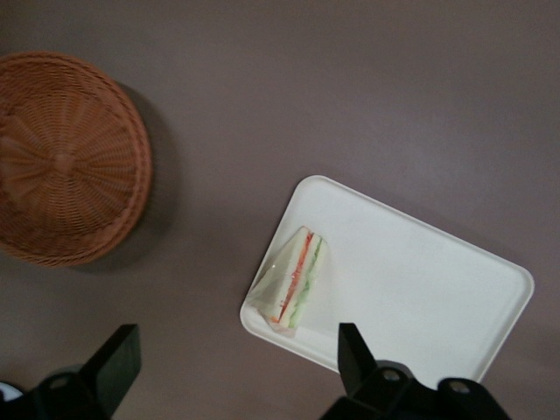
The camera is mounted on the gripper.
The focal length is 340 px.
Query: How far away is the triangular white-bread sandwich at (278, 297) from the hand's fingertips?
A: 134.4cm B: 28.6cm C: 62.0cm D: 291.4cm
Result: B
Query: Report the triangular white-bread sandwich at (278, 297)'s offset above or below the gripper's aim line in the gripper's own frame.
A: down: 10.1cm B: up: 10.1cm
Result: A
